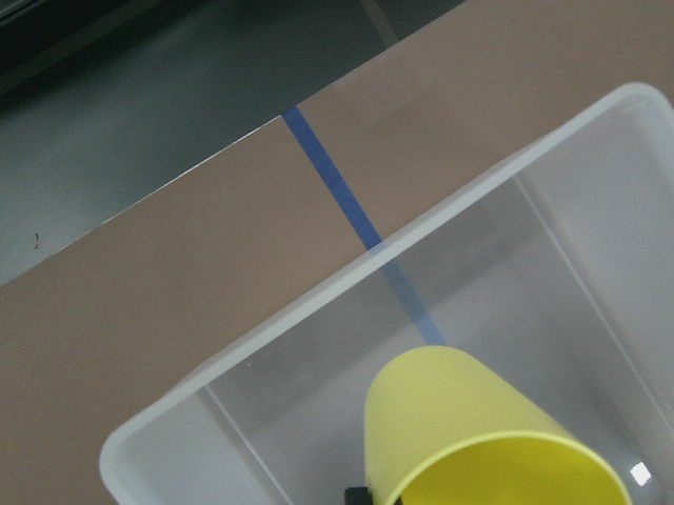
**By how much does the camera's distance to the surface at (271, 396) exceed its distance to the surface at (648, 135)? Measure in centimeters.**
7.7 cm

**By how much does the camera's distance to the surface at (596, 388) exceed its distance to the surface at (492, 455)? Measure in centimeters.**
9.8 cm

**how far apart the surface at (538, 375) and the surface at (540, 371)
Measure in centimeters.**
0.2 cm

**For the log: distance between the surface at (271, 396) and the surface at (648, 135)? Measure in centimeters.**
21.5 cm

**From the surface at (492, 455), how far is the surface at (337, 119)? Measure in centimeters.**
18.2 cm

**how far away is the surface at (538, 375) from the camera in this shot
Measure in centimeters.**
28.6 cm

**What's the distance to the surface at (540, 371) from the camera position? Measure in centimeters.**
28.6 cm

**Is the camera more than 13 cm away from the surface at (337, 119)? True or false?**
True

